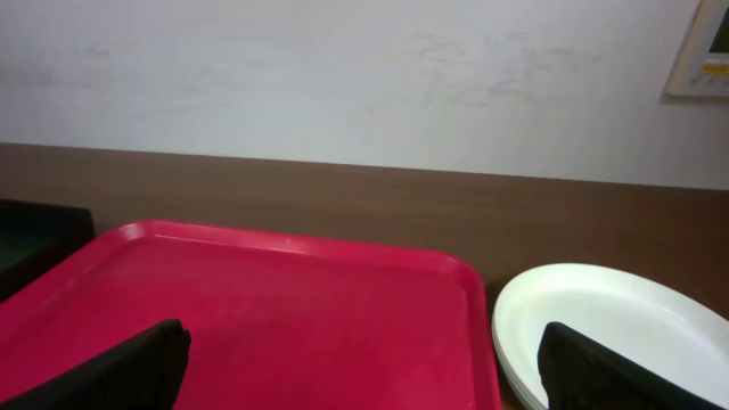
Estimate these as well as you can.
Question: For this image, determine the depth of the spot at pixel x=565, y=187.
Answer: approximately 22.2 inches

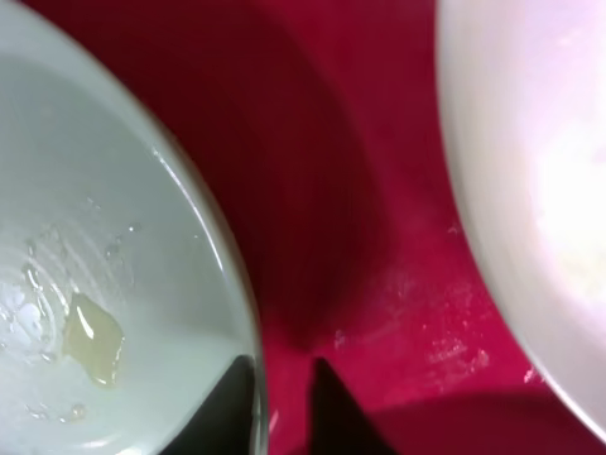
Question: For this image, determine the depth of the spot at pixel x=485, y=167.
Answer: approximately 3.2 inches

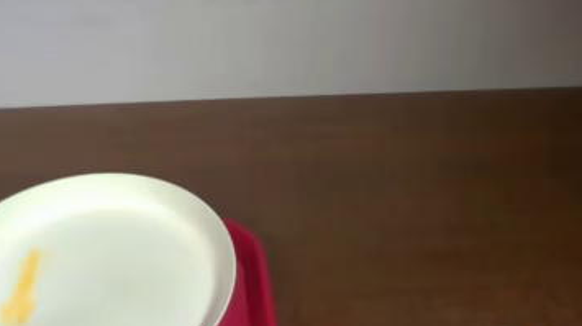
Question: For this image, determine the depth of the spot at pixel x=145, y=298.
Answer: approximately 12.6 inches

